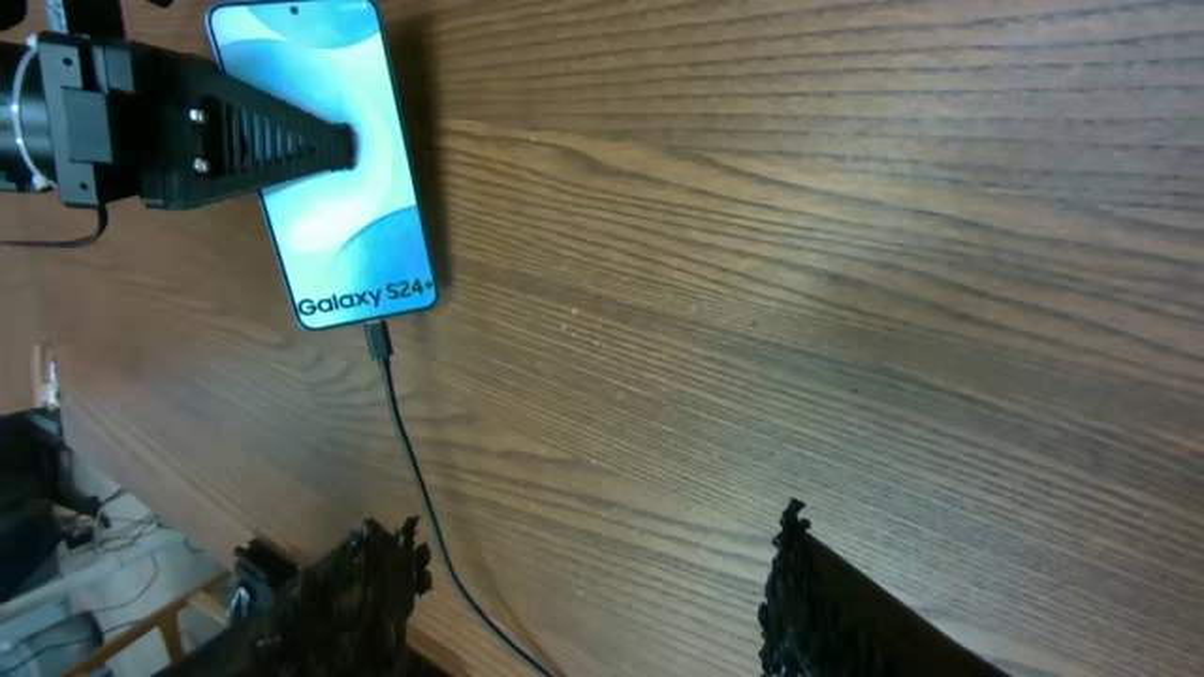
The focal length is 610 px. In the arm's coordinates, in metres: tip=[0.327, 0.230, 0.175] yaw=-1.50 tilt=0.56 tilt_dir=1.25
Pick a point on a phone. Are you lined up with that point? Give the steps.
Phone: at (303, 47)
Spot straight below the gripper: (822, 335)
Offset right in the picture ~ -0.232 m
Offset up in the picture ~ 0.124 m
Picture right, in the arm's axes = (cos(yaw), sin(yaw)) = (cos(-1.50), sin(-1.50)) = (0.071, -0.997)
Picture up, in the arm's axes = (-sin(yaw), cos(yaw)) = (0.997, 0.071)
Move = offset right * picture right + offset up * picture up = -0.232 * (0.071, -0.997) + 0.124 * (0.997, 0.071) = (0.107, 0.240) m
New position = tip + move = (0.327, 0.230) + (0.107, 0.240) = (0.434, 0.470) m
Distance to move = sqrt(0.107**2 + 0.240**2) = 0.263 m
Lined up (within 0.02 m)? 0.263 >= 0.02, so no
